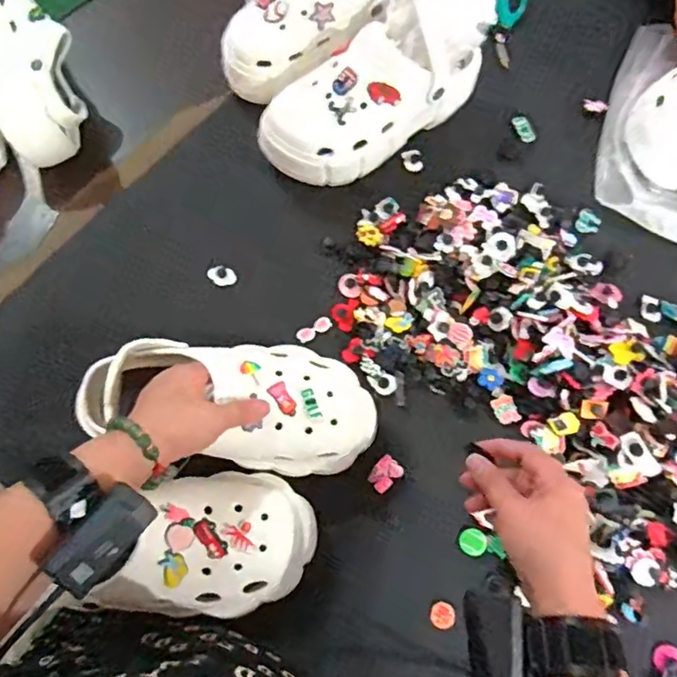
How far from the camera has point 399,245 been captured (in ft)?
2.114

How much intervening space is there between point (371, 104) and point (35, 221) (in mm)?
451

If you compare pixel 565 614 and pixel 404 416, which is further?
pixel 404 416

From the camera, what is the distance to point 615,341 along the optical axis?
0.607m

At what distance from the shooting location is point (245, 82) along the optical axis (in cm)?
63.9

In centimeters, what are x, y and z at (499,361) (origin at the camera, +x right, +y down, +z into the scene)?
(15.8, 2.4, 61.9)

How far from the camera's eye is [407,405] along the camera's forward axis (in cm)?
60.0

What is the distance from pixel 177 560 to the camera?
1.511 feet

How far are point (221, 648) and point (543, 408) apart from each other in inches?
14.61

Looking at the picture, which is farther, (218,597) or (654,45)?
(654,45)

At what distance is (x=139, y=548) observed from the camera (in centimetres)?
44.6

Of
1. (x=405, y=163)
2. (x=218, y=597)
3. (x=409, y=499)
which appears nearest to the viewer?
(x=218, y=597)

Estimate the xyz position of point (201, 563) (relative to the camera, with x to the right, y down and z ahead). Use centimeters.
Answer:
(-11.6, 18.6, 46.9)

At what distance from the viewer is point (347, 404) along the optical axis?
1.751 ft

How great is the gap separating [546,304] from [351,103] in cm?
28.2

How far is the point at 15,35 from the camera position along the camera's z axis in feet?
2.195

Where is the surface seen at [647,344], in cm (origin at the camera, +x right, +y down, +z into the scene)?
(29.9, 0.7, 62.0)

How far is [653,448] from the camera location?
57.1cm

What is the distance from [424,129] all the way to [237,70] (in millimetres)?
217

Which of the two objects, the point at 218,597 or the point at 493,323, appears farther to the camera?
the point at 493,323

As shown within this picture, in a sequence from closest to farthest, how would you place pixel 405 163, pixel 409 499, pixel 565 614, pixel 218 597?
1. pixel 565 614
2. pixel 218 597
3. pixel 409 499
4. pixel 405 163

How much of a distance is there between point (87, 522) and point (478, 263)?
0.457 m

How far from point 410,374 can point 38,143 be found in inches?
21.09
